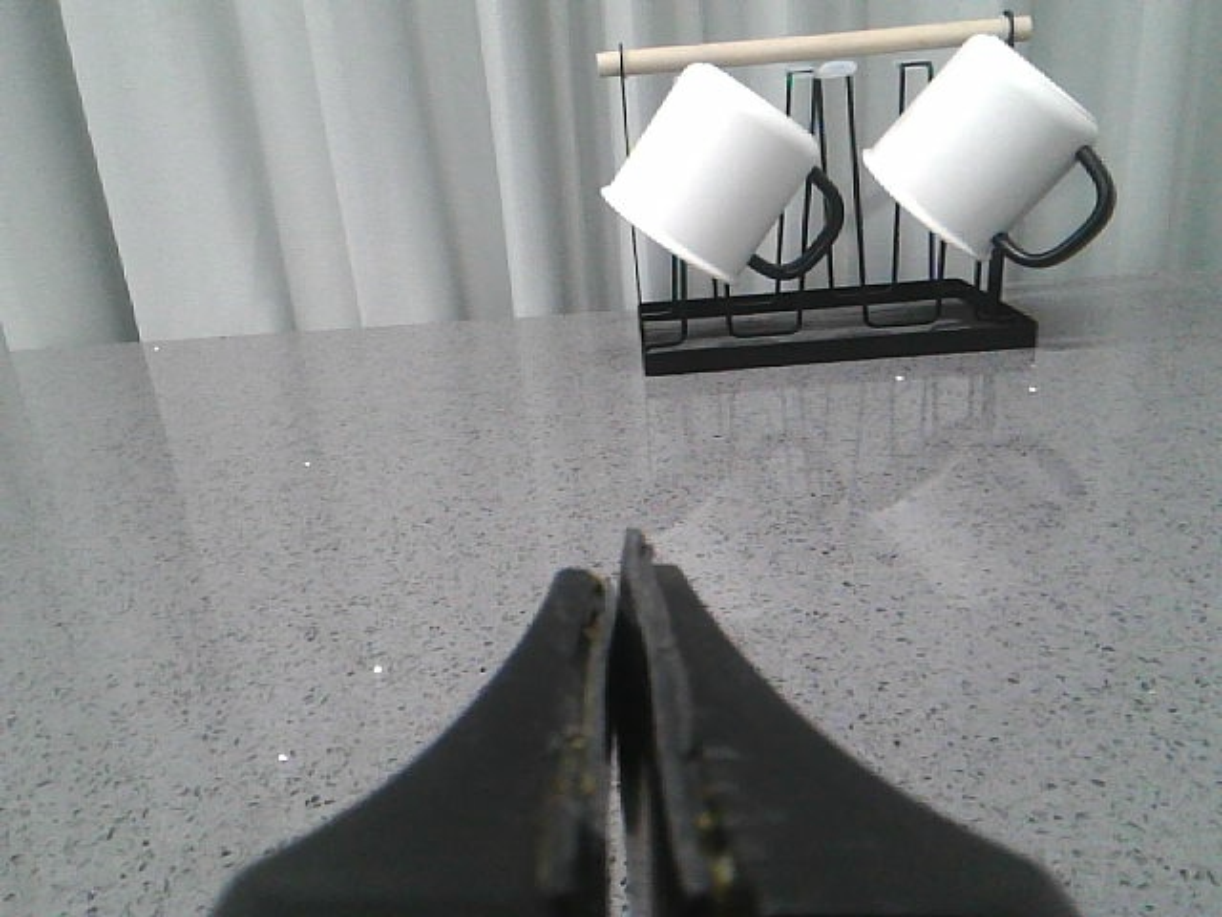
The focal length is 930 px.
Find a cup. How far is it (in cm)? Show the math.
Pixel: (990, 134)
Endpoints: (922, 91), (1086, 243)
Size in pixels = sqrt((1086 - 922)^2 + (243 - 91)^2) = 224 px
Real size ≈ 11.7 cm
Distance = focal length * real size / size in pixels = 930 * 11.7 / 224 = 48.6 cm
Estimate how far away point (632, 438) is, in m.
0.460
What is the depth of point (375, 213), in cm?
69.4
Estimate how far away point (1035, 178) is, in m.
0.491
